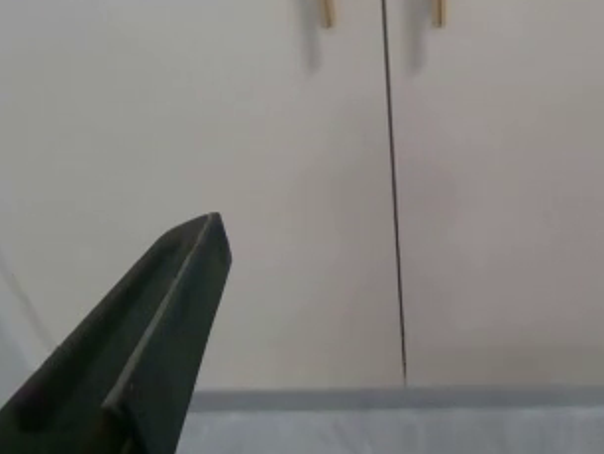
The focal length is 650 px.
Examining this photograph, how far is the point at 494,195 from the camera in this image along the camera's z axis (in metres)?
0.580

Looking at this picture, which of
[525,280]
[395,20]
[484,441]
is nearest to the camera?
[395,20]

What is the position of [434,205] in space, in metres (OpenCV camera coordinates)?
(0.128, -0.021, 0.597)

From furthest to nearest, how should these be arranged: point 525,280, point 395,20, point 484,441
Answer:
1. point 484,441
2. point 525,280
3. point 395,20

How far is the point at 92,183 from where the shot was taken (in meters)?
0.617

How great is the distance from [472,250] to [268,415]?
1.378 ft

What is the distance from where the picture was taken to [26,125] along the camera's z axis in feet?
1.919

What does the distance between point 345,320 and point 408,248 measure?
124 mm

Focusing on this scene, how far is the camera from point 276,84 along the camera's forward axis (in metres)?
0.537

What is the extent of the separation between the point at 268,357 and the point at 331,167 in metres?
0.278

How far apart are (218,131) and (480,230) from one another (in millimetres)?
260

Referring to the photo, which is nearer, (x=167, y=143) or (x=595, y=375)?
(x=167, y=143)

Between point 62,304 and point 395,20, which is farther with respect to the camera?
point 62,304

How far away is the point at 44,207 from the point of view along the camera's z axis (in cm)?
63.9

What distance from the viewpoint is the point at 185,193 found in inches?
24.26

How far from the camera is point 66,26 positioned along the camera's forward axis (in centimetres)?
52.7

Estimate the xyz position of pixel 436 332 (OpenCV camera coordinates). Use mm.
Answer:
(154, 119, 707)

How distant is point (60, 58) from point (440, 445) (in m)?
0.625

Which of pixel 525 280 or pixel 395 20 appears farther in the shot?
pixel 525 280

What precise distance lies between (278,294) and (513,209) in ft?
0.859

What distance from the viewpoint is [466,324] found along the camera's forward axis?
0.695m

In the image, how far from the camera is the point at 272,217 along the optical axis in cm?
62.4

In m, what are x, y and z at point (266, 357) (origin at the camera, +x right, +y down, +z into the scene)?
(-0.038, 0.152, 0.757)
